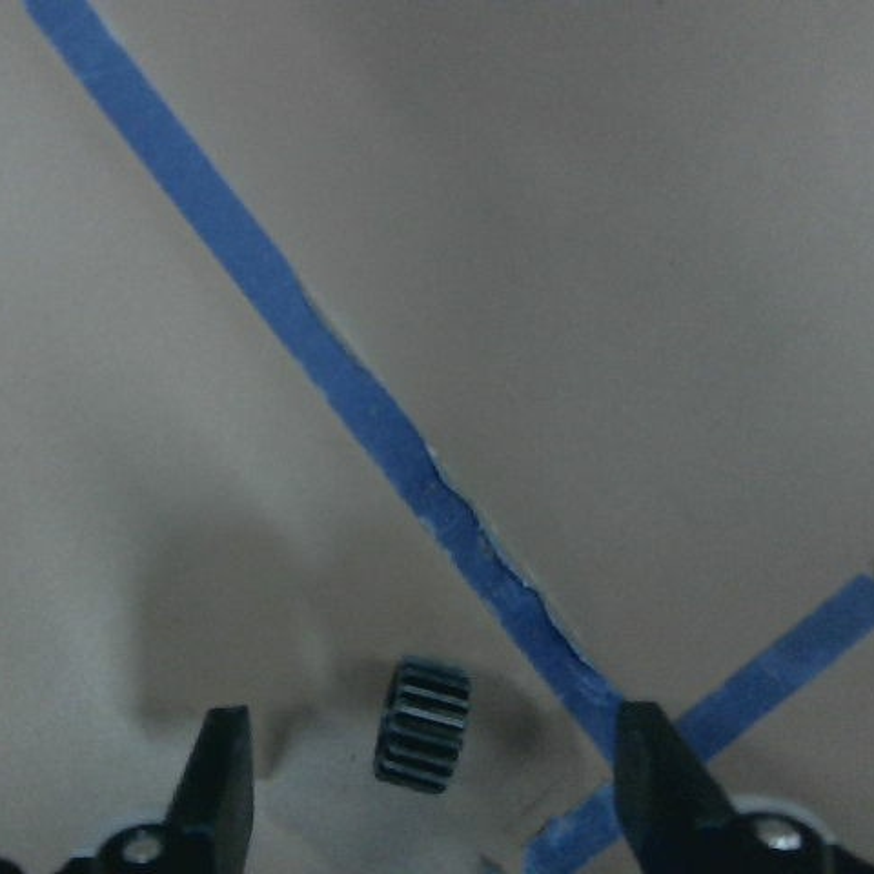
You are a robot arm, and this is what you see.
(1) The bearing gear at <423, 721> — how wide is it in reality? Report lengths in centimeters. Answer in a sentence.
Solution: For the bearing gear at <423, 721>, the width is 1.5 cm.
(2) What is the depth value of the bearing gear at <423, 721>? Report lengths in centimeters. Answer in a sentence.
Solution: The camera sees the bearing gear at <423, 721> at a depth of 14.8 cm.
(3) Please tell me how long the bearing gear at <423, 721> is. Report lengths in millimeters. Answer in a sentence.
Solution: The true length of the bearing gear at <423, 721>, not its pixel size, is 22 mm.
